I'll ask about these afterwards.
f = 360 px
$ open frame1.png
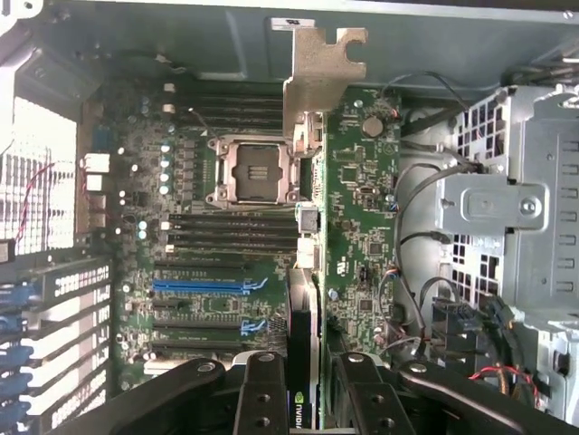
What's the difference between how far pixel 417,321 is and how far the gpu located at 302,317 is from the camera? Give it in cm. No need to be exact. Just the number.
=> 24
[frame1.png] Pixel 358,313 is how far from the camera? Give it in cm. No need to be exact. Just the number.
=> 36
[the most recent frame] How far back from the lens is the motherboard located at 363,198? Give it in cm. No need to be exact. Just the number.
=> 36
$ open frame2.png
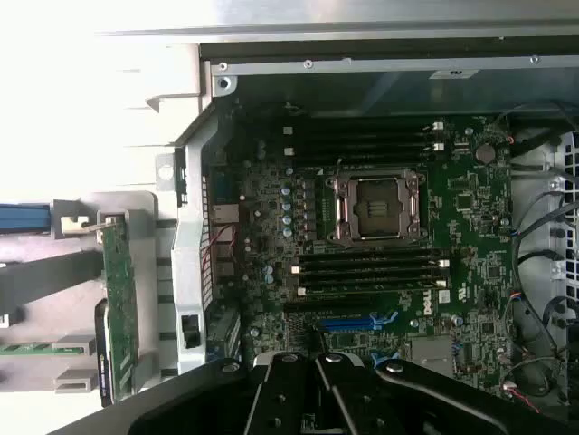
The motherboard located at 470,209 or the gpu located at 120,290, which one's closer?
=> gpu
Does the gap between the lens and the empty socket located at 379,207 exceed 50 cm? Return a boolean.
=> false
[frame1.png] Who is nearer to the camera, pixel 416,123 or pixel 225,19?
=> pixel 225,19
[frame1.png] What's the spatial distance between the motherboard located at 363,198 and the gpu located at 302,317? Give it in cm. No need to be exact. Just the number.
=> 25
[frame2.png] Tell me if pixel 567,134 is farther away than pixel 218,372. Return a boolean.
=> true
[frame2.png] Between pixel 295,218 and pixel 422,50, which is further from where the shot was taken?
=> pixel 295,218
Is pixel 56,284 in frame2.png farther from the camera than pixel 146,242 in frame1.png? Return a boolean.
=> false
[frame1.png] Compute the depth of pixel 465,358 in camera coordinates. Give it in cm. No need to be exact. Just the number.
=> 29
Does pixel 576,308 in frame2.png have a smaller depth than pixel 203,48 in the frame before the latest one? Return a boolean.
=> false
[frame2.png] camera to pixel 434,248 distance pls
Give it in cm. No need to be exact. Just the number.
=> 36
